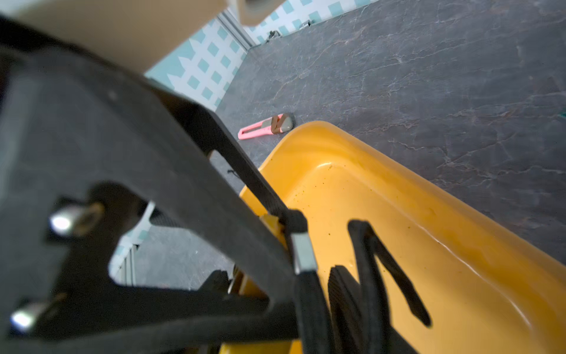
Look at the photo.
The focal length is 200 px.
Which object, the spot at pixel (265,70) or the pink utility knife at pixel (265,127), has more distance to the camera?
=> spot at pixel (265,70)
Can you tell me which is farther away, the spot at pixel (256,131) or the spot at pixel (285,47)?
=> spot at pixel (285,47)
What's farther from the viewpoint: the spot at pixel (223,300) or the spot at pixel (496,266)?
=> spot at pixel (496,266)
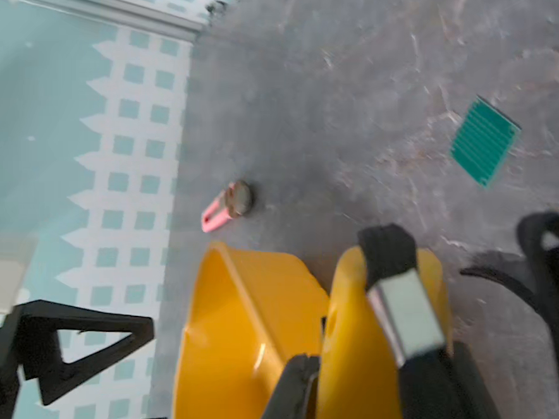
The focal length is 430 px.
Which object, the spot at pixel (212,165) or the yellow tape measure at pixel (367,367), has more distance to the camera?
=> spot at pixel (212,165)
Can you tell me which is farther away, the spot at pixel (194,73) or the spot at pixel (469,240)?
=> spot at pixel (194,73)
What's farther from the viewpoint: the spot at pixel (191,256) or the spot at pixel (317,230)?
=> spot at pixel (191,256)
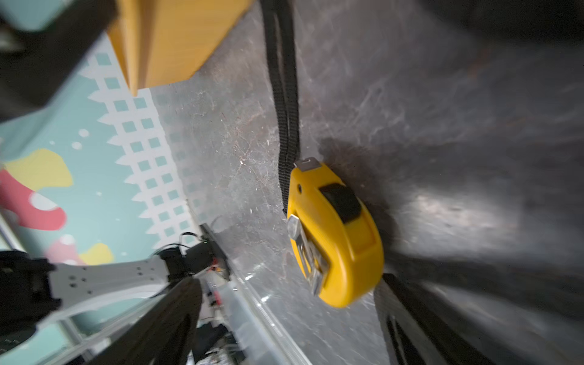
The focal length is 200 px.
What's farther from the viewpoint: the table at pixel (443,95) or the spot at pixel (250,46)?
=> spot at pixel (250,46)
